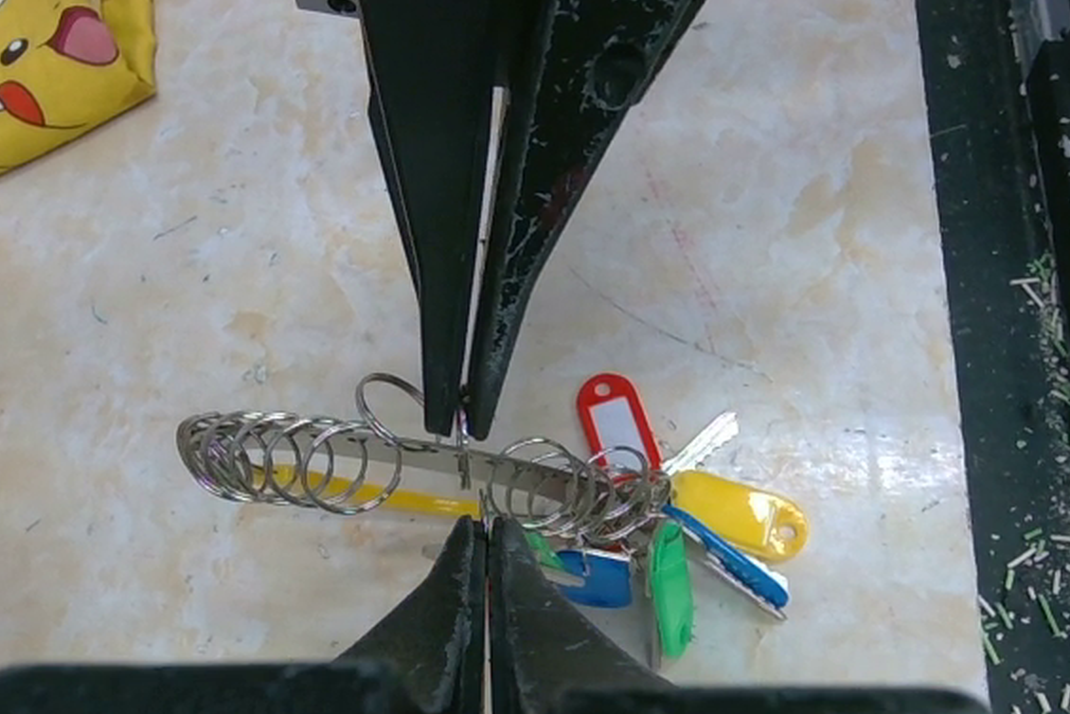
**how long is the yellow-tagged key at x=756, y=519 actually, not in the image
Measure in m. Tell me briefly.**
The real-world length of the yellow-tagged key at x=756, y=519 comes to approximately 0.047 meters.

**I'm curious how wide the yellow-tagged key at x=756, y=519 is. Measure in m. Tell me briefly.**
The width of the yellow-tagged key at x=756, y=519 is 0.020 meters.

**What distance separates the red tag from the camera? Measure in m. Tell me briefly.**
The red tag lies at roughly 0.270 meters from the camera.

